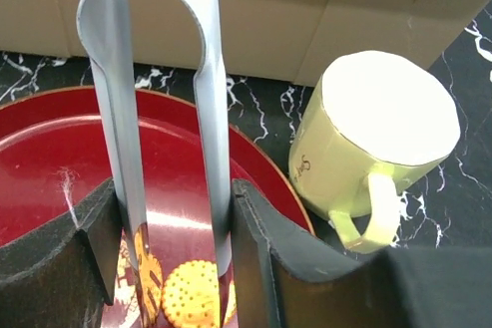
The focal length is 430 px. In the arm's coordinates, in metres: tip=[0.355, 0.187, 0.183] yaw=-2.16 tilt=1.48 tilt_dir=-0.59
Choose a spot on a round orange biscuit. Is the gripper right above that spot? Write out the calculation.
Round orange biscuit: at (190, 288)
Going straight down, the gripper lands at: (175, 189)
Error right in the image ≈ 0.012 m
Error up in the image ≈ 0.009 m (measured parallel to the ground, though from here the point appears below the landing spot)
Image right, in the arm's axes = (cos(yaw), sin(yaw)) = (cos(-2.16), sin(-2.16)) = (-0.556, -0.831)
Image up, in the arm's axes = (-sin(yaw), cos(yaw)) = (0.831, -0.556)
Move = error right × image right + error up × image up = 0.012 × (-0.556, -0.831) + 0.009 × (0.831, -0.556) = (0.001, -0.015) m
Target = tip + move = (0.355, 0.187) + (0.001, -0.015) = (0.356, 0.172) m
Distance to move = √(0.001² + (-0.015)²) = 0.015 m
Lined up (within 0.02 m)? 0.015 < 0.02, so yes
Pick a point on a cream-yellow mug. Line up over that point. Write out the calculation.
Cream-yellow mug: at (378, 131)
Going straight down, the gripper lands at: (175, 189)
Error right in the image ≈ 0.114 m
Error up in the image ≈ 0.070 m
Image right, in the arm's axes = (cos(yaw), sin(yaw)) = (cos(-2.16), sin(-2.16)) = (-0.556, -0.831)
Image up, in the arm's axes = (-sin(yaw), cos(yaw)) = (0.831, -0.556)
Move = error right × image right + error up × image up = 0.114 × (-0.556, -0.831) + 0.070 × (0.831, -0.556) = (-0.005, -0.134) m
Target = tip + move = (0.355, 0.187) + (-0.005, -0.134) = (0.350, 0.053) m
Distance to move = √((-0.005)² + (-0.134)²) = 0.134 m
Already lined up (within 0.02 m)? 0.134 ≥ 0.02, so no
